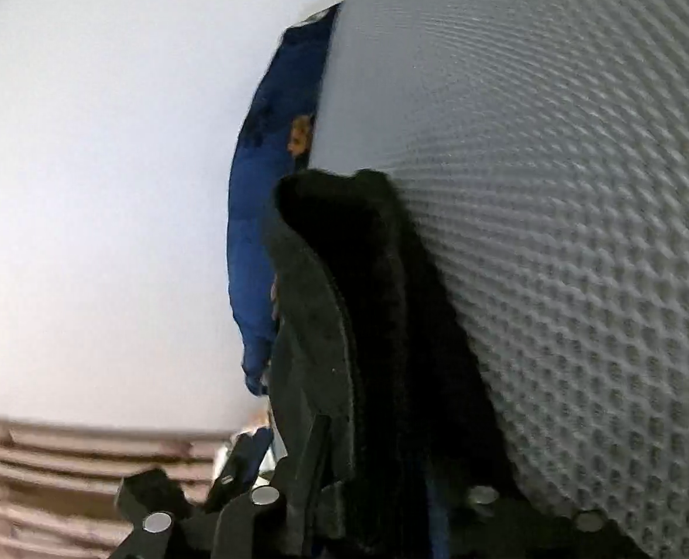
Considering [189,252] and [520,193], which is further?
[189,252]

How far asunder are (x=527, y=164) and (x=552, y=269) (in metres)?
0.033

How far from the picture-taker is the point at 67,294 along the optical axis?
28.14 inches

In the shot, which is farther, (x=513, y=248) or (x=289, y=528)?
(x=513, y=248)

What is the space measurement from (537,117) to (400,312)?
0.081 meters

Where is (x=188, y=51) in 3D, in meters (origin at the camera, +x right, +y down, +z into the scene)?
(-0.245, -0.363, 0.440)

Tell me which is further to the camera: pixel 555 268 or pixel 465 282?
pixel 465 282

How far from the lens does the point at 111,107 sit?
0.468m

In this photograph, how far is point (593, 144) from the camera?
0.068 m

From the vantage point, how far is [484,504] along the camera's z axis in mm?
65

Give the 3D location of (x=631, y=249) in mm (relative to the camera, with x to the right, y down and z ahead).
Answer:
(60, -9, 58)

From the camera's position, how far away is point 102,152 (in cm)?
51.9

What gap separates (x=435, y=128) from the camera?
152mm

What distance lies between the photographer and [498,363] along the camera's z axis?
0.335 ft

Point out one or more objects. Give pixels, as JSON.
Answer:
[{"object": "pants", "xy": [351, 311]}, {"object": "grey mesh", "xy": [637, 229]}]

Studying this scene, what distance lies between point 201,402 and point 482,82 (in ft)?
4.218

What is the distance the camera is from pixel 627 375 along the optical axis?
5.7 cm

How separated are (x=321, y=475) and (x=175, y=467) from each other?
1449mm
